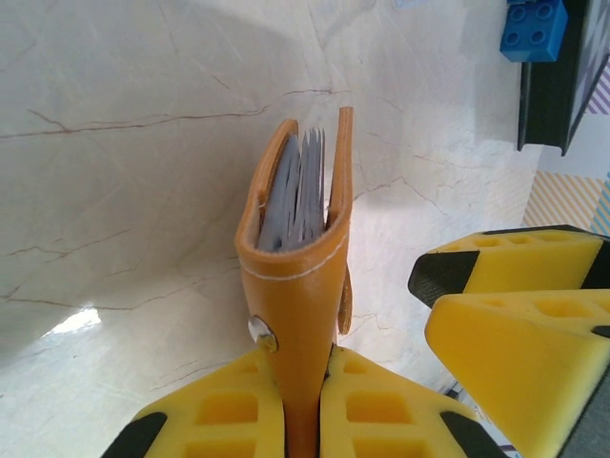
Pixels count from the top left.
Next, the distance between the spot at (360,67) and the bench located at (115,191).
Answer:
That's roughly 0.112 m.
how far apart the spot at (88,345) and the spot at (61,123)
Answer:
Roughly 0.058 m.
Is the spot at (408,343) nearer to the camera than the spot at (79,405), or the other way round?
Answer:
Should be the spot at (79,405).
Which lies at the greater depth: the spot at (88,345) or the spot at (538,270)?
Answer:
the spot at (538,270)
What distance is there between the grey-blue pockets located at (295,191) and the spot at (538,270)?
Answer:
It comes to 0.102 m.
checking depth order, the spot at (61,123) or the spot at (586,248) nearer the camera?
Answer:
The spot at (61,123), by the look of it.
Is the spot at (360,67) farther from the camera than the bench located at (115,191), or is it the other way around?
Answer:
The spot at (360,67), I'd say.
Could you estimate how far the grey-blue pockets located at (295,191) is from the camera?
Answer:
Roughly 0.081 m.
